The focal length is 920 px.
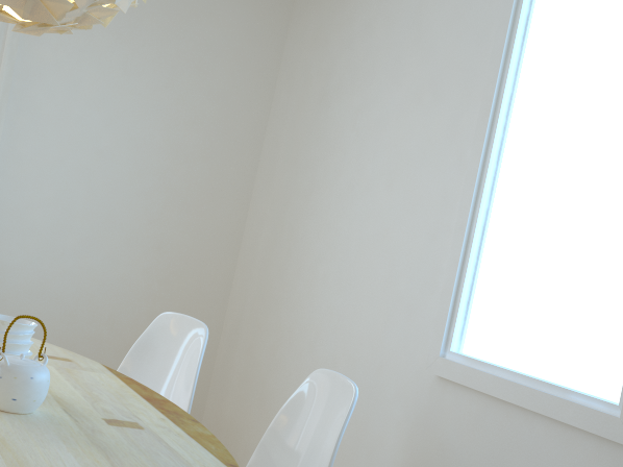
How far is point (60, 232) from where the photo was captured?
4.53 m

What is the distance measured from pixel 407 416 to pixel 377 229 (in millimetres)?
802

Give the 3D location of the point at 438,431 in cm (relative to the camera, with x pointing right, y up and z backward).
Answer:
(43, -68, -325)

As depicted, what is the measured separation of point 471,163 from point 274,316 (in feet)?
5.03

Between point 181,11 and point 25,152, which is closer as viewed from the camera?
point 25,152

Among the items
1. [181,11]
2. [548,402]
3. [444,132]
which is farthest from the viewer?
[181,11]

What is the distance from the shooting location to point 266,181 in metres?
4.87

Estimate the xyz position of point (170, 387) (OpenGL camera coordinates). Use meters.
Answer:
(-0.50, -0.54, -3.23)

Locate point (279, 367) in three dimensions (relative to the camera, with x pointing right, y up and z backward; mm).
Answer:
(-151, -623, -4332)

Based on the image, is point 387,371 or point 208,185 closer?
point 387,371

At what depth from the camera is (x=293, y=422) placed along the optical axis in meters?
2.69

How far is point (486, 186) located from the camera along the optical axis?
3250 millimetres

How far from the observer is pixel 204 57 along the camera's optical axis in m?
4.81

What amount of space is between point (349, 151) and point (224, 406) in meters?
1.52

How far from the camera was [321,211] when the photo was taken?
428cm

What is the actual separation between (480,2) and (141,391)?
1.97 meters

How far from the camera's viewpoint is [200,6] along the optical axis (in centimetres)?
477

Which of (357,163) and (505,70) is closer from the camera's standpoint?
(505,70)

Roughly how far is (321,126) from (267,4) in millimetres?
922

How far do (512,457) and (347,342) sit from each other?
3.53 feet

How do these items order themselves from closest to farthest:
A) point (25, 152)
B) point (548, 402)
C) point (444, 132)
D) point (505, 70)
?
1. point (548, 402)
2. point (505, 70)
3. point (444, 132)
4. point (25, 152)

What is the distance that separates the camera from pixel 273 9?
16.3 ft

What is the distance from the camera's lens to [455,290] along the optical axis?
10.7ft
